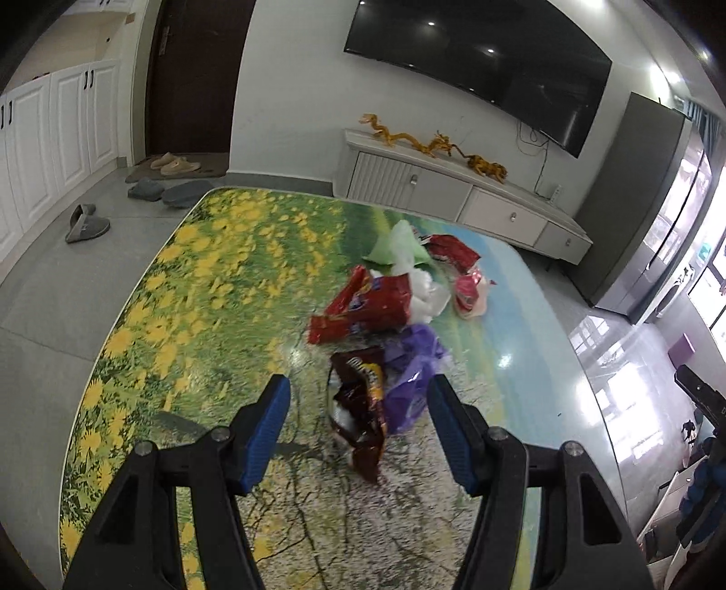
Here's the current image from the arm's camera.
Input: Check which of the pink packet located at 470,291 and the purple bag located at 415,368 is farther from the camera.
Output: The pink packet
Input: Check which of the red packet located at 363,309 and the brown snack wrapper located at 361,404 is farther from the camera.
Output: The red packet
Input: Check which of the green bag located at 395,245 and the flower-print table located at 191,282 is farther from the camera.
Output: The green bag
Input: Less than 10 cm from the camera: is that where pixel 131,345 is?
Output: No
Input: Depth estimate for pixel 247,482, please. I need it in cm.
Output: Approx. 6.0 cm
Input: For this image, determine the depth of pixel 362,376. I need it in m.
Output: Approx. 0.192 m
